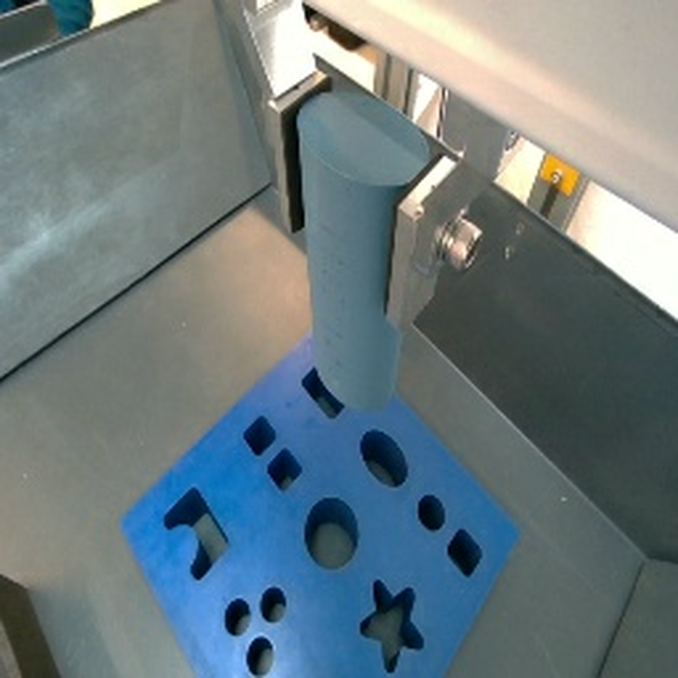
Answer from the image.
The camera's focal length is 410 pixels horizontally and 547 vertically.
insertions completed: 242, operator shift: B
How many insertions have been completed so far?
So far, 242 insertions have been completed.
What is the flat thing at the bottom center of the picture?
a blue board with shaped holes
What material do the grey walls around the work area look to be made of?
metal
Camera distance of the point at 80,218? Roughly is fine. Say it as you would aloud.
Forty-seven centimetres
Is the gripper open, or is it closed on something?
closed on something
